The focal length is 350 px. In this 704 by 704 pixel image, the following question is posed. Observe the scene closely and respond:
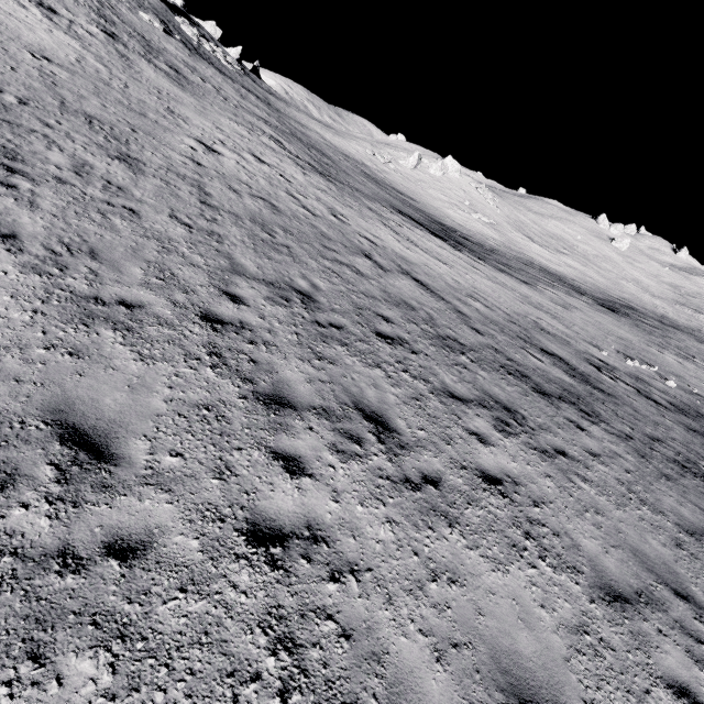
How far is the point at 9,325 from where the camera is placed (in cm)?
475

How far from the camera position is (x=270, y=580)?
359 centimetres

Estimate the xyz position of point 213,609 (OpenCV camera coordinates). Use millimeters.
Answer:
(-1264, 2362, 3223)

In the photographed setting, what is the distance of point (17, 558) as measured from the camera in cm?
297

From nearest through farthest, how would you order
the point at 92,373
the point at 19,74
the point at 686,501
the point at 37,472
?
the point at 37,472
the point at 92,373
the point at 686,501
the point at 19,74

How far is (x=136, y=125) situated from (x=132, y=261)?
10655mm

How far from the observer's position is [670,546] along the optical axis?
6.80m

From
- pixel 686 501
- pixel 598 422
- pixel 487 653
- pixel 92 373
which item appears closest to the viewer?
pixel 487 653

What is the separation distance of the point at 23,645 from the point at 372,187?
1279 inches

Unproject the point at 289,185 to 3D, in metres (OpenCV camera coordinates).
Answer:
(-3.00, -8.03, 16.97)

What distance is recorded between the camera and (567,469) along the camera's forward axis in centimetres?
749

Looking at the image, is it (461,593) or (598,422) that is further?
(598,422)

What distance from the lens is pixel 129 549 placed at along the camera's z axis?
3326 mm

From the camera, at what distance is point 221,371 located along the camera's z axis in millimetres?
5672

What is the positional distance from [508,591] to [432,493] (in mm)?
1489

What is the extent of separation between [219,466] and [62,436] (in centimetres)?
171

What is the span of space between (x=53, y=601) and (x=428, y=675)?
3451 mm

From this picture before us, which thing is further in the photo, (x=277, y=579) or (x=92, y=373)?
(x=92, y=373)

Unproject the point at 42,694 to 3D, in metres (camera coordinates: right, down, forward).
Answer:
(-2.17, 2.40, 2.47)

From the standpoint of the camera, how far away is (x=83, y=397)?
4355 mm

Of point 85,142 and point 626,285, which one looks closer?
point 85,142

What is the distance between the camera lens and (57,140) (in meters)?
9.98

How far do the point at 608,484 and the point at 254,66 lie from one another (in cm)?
7951
